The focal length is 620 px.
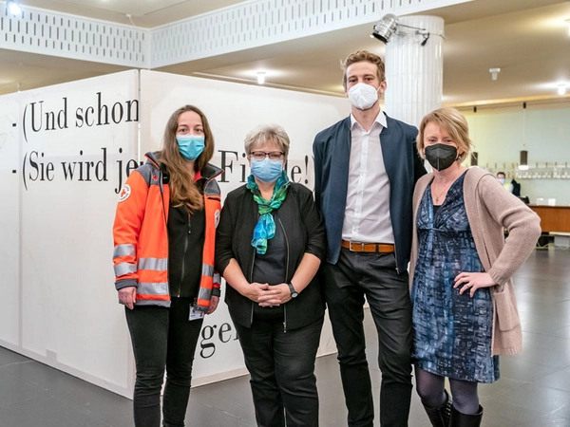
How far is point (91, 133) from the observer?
3756 mm

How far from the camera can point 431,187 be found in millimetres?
2410

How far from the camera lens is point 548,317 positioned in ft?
19.7

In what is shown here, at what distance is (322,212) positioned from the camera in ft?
8.48

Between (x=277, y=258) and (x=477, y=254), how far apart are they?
0.74m

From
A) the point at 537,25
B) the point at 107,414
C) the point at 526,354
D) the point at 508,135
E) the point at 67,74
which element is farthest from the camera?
the point at 508,135

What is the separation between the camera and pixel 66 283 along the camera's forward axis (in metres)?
4.00

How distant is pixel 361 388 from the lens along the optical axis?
267cm

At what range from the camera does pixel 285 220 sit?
2424mm

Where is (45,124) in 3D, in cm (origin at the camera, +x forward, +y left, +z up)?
(418, 162, 60)

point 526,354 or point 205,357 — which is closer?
point 205,357

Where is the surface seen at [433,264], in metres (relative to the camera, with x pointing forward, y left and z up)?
(2.31, -0.56, -0.19)

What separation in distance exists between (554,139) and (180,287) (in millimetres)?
14753

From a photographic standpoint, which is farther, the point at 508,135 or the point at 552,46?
the point at 508,135

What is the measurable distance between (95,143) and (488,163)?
14.5 metres

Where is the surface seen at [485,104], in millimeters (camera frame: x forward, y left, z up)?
(15562, -5060, 2739)

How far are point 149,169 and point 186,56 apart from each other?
6517 mm

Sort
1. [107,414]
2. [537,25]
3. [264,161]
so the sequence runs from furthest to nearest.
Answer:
[537,25] → [107,414] → [264,161]

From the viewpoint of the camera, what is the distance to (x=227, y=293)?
8.27 feet

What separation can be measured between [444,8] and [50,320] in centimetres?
432

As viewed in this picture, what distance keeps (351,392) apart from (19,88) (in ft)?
39.3

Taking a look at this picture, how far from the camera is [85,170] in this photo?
3.85 m

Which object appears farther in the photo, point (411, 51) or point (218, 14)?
point (218, 14)
